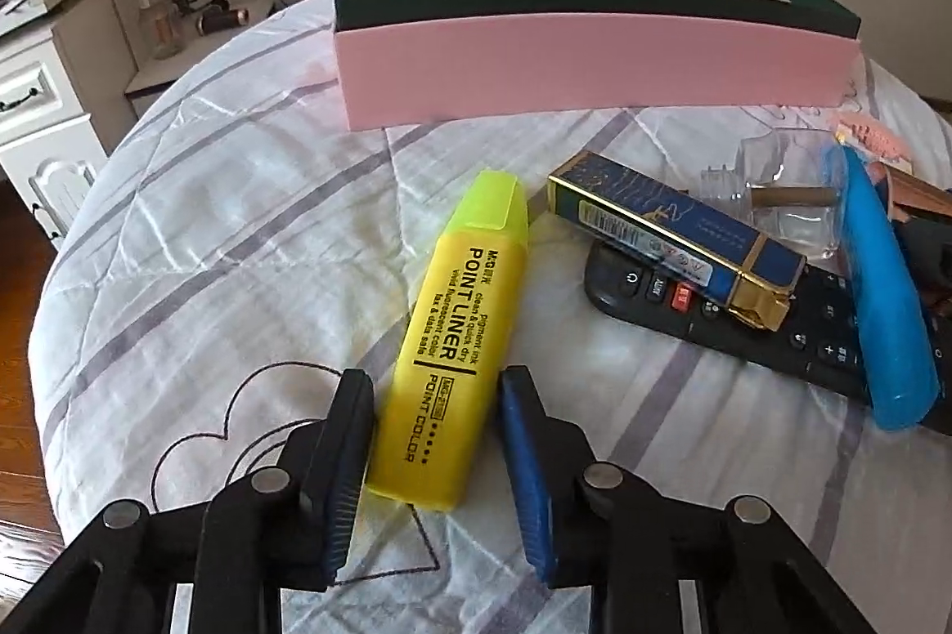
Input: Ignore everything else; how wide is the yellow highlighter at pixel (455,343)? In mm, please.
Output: roughly 24 mm
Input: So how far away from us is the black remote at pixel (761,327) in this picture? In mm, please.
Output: roughly 112 mm
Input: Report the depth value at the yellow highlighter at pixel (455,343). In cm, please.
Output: roughly 11.5 cm
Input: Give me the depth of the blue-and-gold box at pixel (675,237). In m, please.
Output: roughly 0.122 m
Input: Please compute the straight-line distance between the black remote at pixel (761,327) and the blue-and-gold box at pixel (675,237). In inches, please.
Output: roughly 1.4 in
